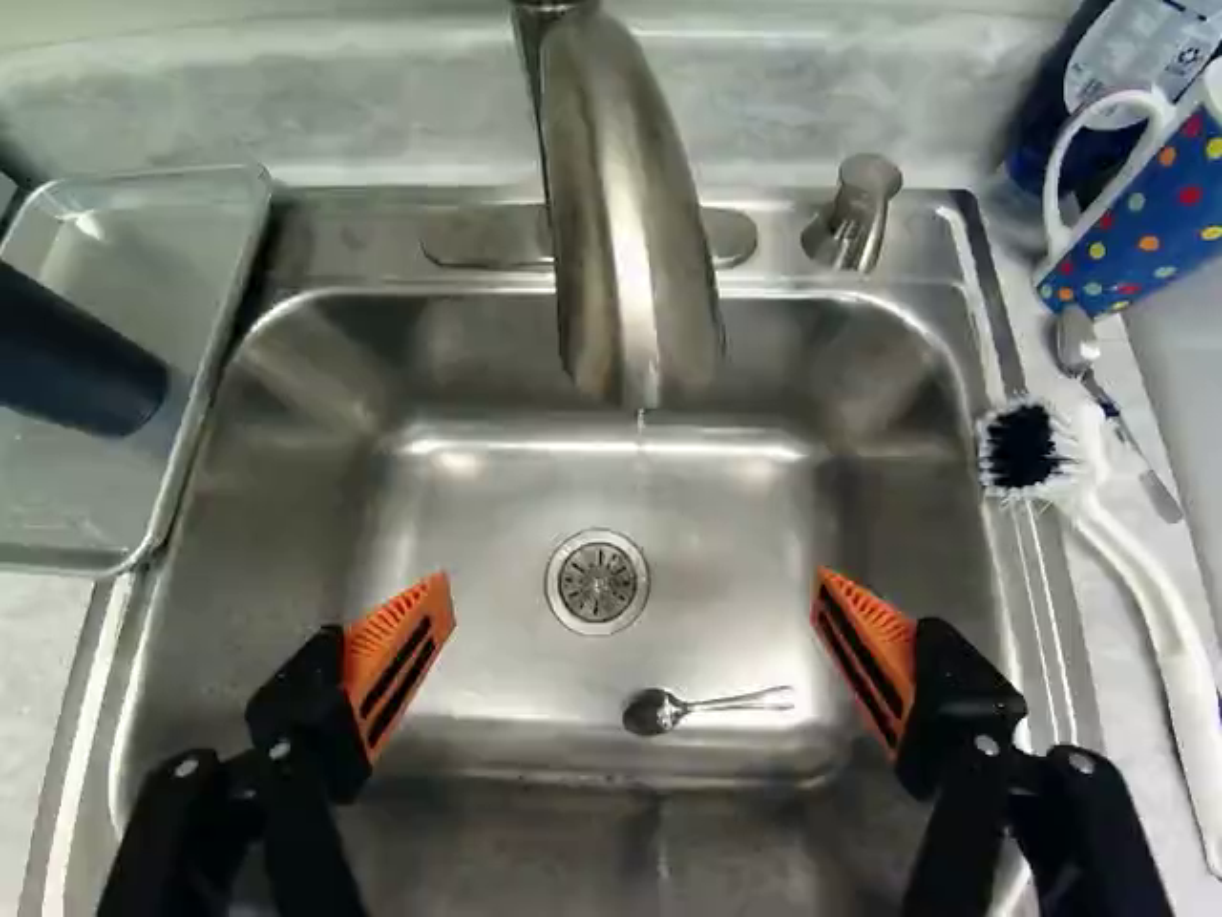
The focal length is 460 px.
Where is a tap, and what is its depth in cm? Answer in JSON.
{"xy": [621, 211], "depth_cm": 12.3}
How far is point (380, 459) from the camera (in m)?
0.481
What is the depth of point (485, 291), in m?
0.352
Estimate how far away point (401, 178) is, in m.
0.381
